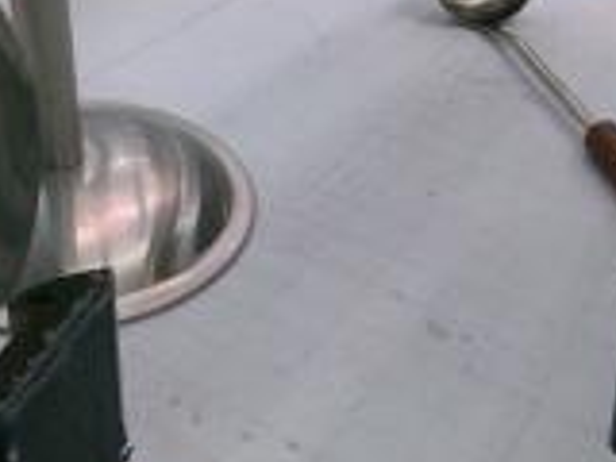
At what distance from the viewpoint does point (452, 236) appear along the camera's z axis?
336mm

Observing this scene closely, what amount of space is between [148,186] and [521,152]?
174 millimetres

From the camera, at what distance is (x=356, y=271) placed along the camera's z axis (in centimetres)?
31.3

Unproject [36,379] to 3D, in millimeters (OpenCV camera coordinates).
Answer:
(-24, 13, 74)

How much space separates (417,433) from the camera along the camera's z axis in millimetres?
255

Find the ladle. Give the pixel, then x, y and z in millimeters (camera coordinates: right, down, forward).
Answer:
(606, 155), at (132, -33, 375)

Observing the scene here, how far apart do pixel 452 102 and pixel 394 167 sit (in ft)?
0.234

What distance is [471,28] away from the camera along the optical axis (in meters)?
0.494

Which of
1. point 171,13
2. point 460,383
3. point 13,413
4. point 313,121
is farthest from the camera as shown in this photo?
point 171,13

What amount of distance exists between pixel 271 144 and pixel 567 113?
0.508 ft

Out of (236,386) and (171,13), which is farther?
(171,13)

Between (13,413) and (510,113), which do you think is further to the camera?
(510,113)

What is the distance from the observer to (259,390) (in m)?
0.263

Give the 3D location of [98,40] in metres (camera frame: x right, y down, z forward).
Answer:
(-0.109, -0.098, 0.437)

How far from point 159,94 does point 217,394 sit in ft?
0.617

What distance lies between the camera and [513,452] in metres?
0.253

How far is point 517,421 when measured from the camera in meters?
0.263

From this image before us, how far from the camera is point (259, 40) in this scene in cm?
45.5
